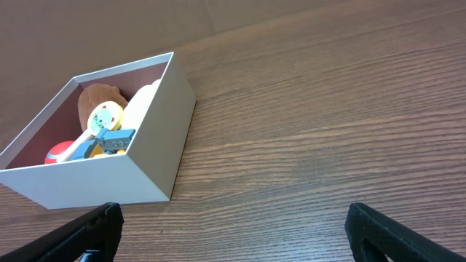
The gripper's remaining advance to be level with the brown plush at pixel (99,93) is 0.27m.
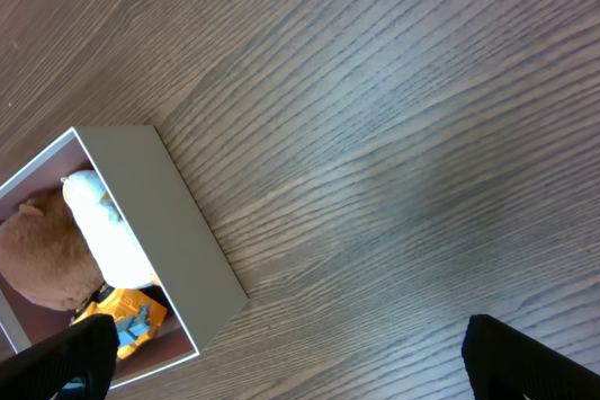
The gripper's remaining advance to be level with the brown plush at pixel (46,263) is 0.19m.
